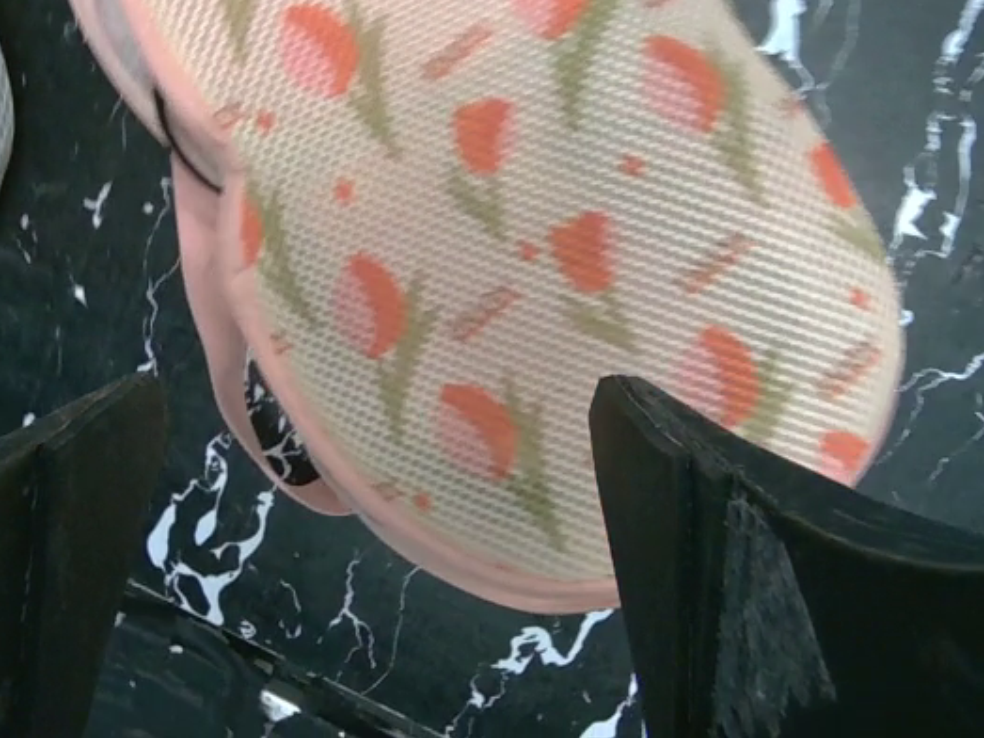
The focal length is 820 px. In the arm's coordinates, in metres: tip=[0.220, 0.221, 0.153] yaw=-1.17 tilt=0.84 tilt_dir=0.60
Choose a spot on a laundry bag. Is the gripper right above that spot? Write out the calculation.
Laundry bag: pixel (522, 200)
Going straight down, the gripper lands at: (450, 341)
Error right in the image: about 0.020 m
Error up in the image: about 0.040 m
Image right, in the arm's axes = (cos(yaw), sin(yaw)) = (cos(-1.17), sin(-1.17)) = (0.390, -0.921)
Image up, in the arm's axes = (-sin(yaw), cos(yaw)) = (0.921, 0.390)
Move = error right * image right + error up * image up = 0.020 * (0.390, -0.921) + 0.040 * (0.921, 0.390) = (0.045, -0.003) m
Goal = tip + move = (0.220, 0.221) + (0.045, -0.003) = (0.265, 0.218) m
Distance to move = sqrt(0.045^2 + (-0.003)^2) = 0.045 m
Lined up (within 0.02 m)? 0.045 >= 0.02, so no
